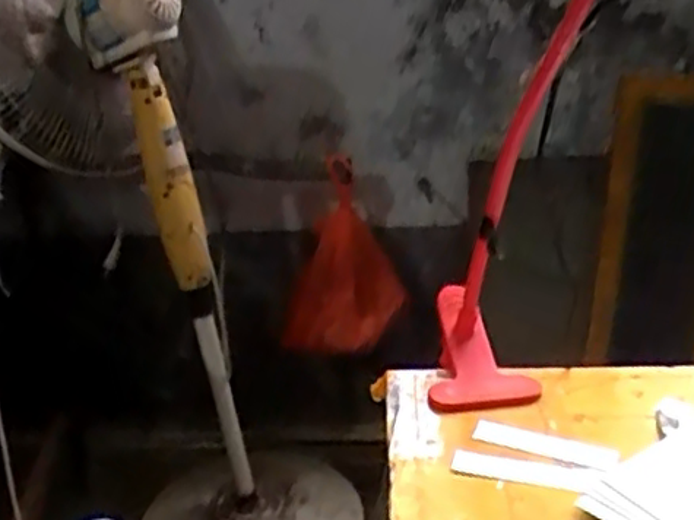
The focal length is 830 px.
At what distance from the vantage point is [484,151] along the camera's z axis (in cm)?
145.0

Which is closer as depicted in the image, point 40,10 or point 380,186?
point 40,10

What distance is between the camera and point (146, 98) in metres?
1.18

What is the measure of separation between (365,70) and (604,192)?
471 mm

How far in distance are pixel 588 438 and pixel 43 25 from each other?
0.98 m

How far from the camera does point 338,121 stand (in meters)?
1.51

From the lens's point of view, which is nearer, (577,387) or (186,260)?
(577,387)

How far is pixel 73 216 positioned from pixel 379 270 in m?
0.57

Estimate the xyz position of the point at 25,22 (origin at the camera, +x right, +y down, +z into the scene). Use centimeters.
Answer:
(-45.2, -33.4, 116.1)

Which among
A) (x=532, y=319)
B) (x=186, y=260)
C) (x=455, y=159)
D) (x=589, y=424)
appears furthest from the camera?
(x=532, y=319)

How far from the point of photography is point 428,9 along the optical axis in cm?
139.9

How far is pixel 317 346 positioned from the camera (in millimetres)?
1589

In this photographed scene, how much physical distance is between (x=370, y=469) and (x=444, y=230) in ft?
1.58

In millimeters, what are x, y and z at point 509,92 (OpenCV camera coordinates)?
(262, -270, 1342)

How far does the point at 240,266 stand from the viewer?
64.69 inches

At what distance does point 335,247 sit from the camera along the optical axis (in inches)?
58.63

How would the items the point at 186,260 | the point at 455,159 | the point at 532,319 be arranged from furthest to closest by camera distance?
1. the point at 532,319
2. the point at 455,159
3. the point at 186,260

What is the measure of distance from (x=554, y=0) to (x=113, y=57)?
2.440 ft

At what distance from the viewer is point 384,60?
1533 millimetres

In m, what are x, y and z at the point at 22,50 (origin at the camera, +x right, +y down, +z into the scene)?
(-0.455, -0.294, 1.158)

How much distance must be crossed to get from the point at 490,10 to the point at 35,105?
76.4 centimetres

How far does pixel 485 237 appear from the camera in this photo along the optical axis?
52.0 cm

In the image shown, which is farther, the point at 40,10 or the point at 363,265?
the point at 363,265
